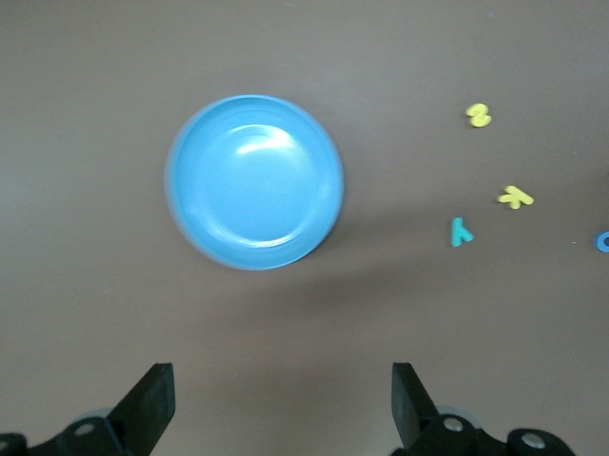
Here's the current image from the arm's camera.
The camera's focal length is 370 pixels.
Q: How far does the blue plate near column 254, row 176 lie from the point of view of this shot? Don't use digits.
A: Forty-three centimetres
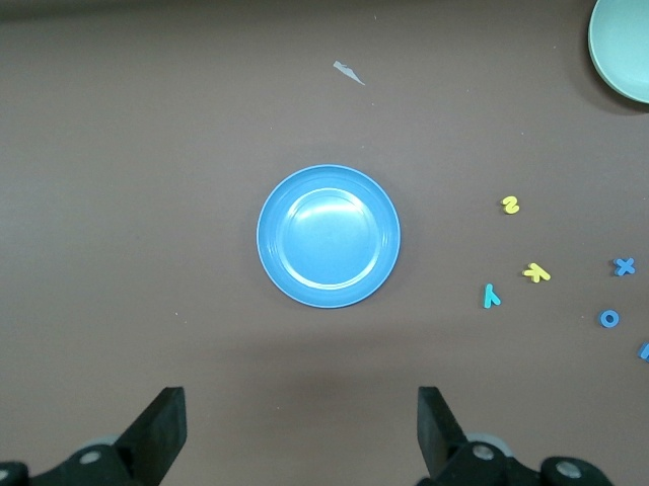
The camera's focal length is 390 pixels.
Q: How far does the blue plate near column 328, row 227 lie from the point of view of this shot? Don't use digits.
A: Fifty-six centimetres
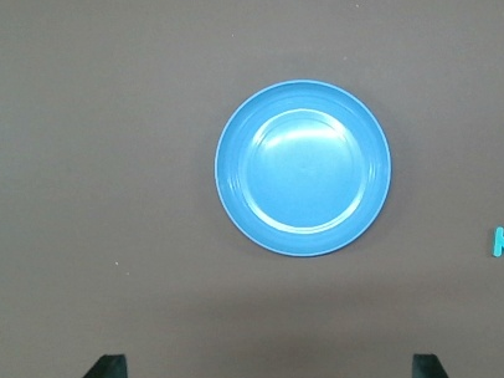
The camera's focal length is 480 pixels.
Q: How far does the blue plate near column 302, row 156 lie from the point of view of this shot? Don't use digits.
A: Fifty-six centimetres
